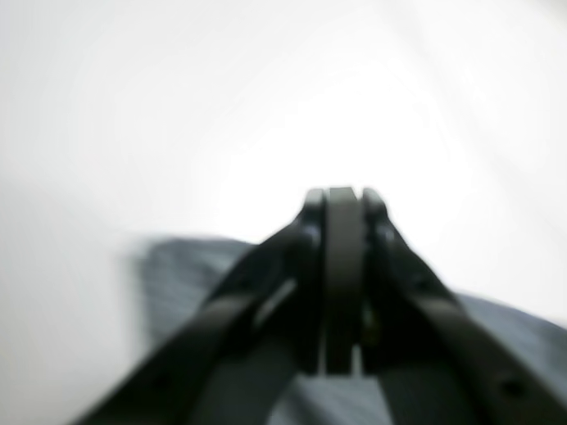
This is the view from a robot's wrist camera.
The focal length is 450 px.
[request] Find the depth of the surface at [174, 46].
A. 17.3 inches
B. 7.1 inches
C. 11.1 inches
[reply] C. 11.1 inches
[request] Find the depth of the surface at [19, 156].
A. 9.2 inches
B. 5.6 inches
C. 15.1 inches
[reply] A. 9.2 inches
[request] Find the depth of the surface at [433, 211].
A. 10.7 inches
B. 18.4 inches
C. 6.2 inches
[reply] A. 10.7 inches
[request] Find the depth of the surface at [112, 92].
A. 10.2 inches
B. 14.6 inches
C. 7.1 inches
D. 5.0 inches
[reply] A. 10.2 inches
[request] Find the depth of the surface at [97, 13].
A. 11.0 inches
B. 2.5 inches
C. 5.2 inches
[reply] A. 11.0 inches
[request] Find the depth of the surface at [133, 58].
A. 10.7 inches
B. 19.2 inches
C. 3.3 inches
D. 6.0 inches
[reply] A. 10.7 inches
